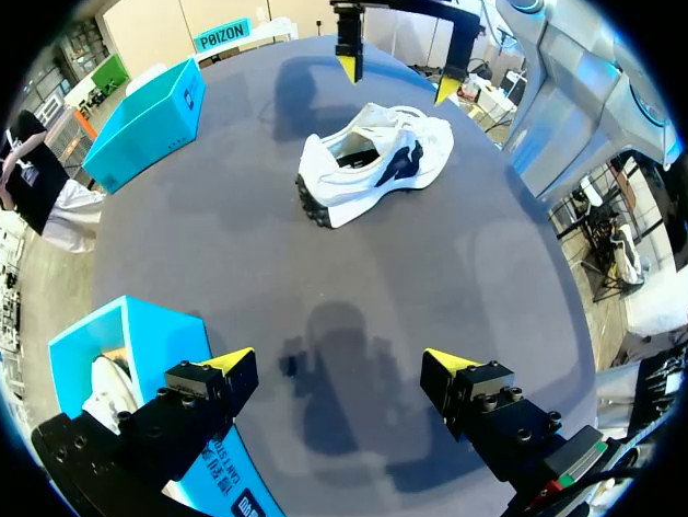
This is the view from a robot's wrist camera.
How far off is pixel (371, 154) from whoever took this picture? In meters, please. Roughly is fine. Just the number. 0.32
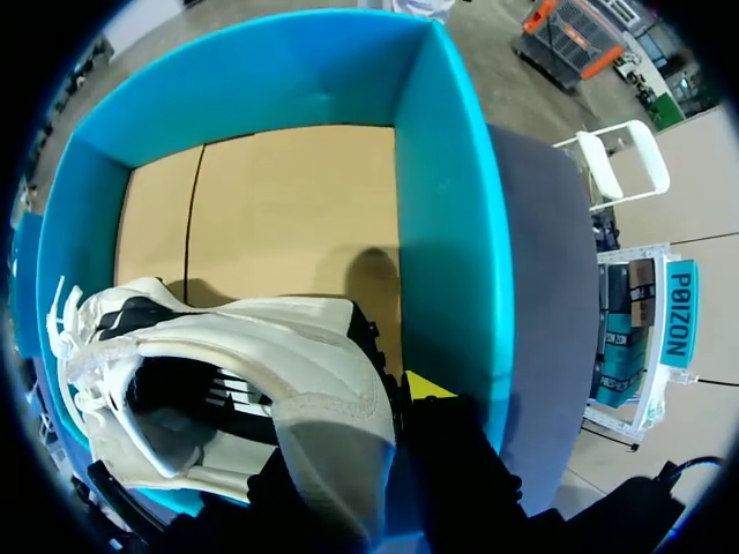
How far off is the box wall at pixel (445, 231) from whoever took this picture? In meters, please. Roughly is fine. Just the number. 0.12
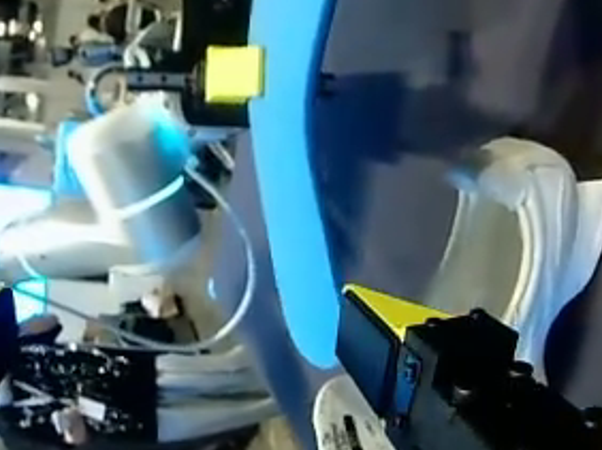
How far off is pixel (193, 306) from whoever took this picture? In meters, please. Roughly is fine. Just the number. 3.88
